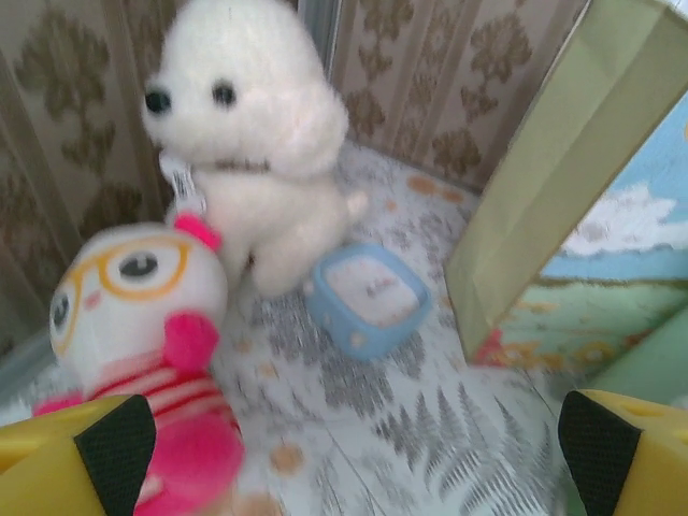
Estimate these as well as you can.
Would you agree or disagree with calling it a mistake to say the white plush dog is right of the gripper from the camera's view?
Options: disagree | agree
agree
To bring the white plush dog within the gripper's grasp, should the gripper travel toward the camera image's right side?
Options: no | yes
no
